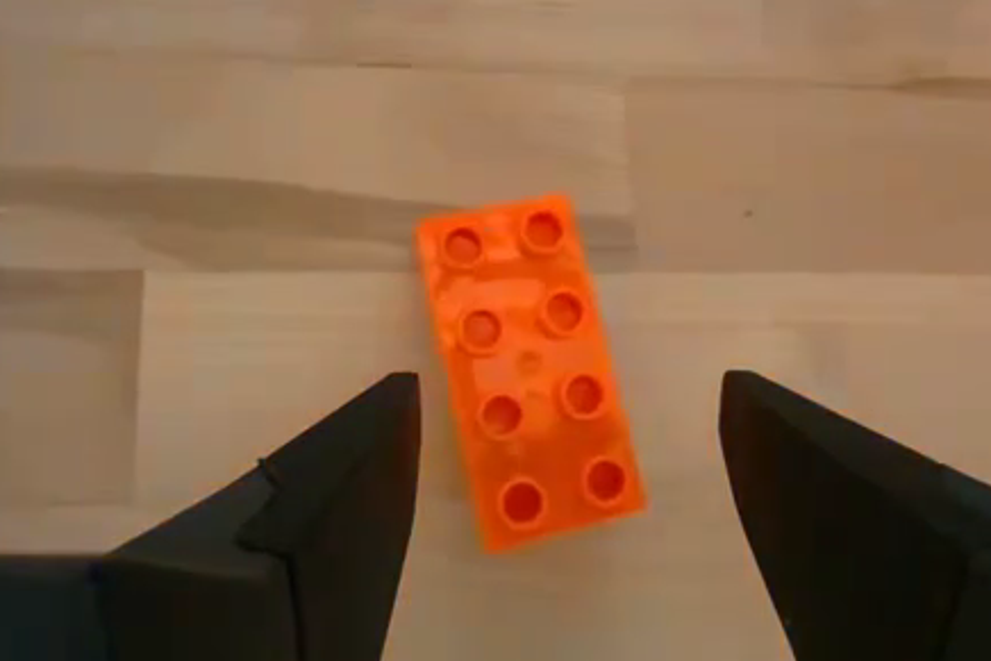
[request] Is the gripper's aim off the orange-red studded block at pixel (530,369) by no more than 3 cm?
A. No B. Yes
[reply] B
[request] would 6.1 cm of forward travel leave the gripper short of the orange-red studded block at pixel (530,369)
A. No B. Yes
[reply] A
